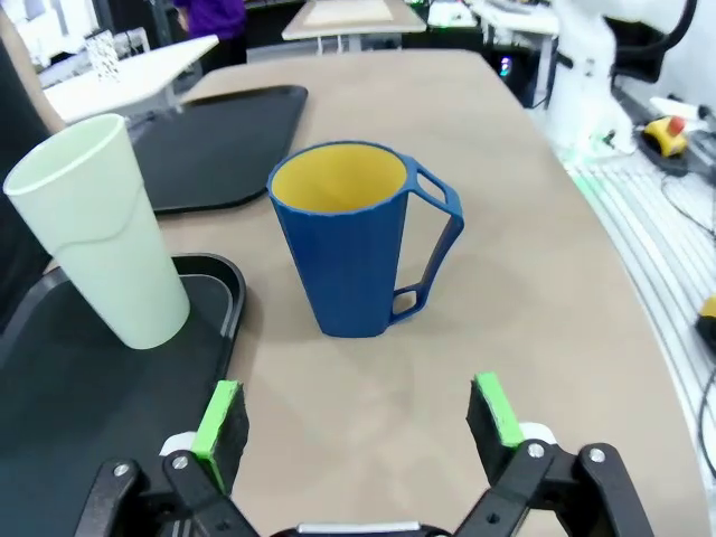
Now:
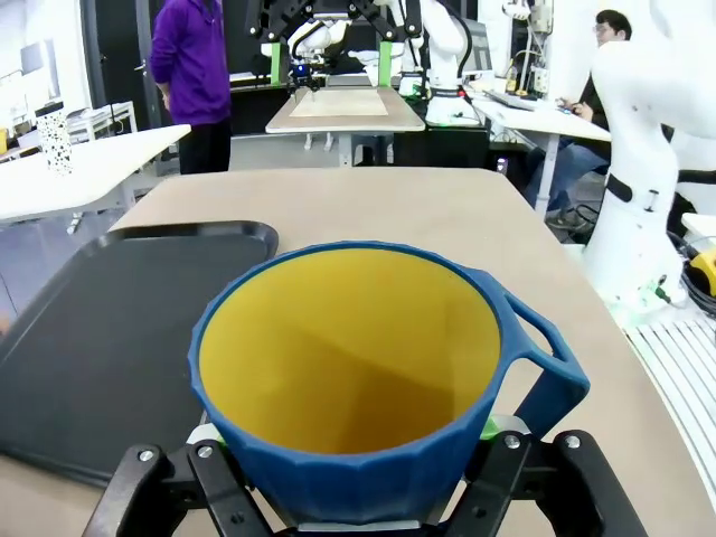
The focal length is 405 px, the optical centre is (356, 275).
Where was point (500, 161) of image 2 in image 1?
[505, 61]
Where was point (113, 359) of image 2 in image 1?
[206, 159]
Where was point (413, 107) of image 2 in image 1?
[416, 13]
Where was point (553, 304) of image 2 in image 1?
[495, 121]
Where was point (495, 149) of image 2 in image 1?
[498, 50]
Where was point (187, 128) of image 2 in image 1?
[215, 38]
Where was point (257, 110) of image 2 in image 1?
[270, 24]
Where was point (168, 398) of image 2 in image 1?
[248, 168]
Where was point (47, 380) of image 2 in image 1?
[158, 179]
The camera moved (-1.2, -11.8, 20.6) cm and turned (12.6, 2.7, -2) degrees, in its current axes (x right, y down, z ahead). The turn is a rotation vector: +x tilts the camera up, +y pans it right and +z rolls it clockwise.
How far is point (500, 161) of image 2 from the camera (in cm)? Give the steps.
Same point in image 1: (505, 61)
Lens distortion: too large to triangulate
Depth ~ 233.1 cm
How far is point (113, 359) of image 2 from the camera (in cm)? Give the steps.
Same point in image 1: (206, 159)
Lens distortion: too large to triangulate
Depth ~ 28.9 cm
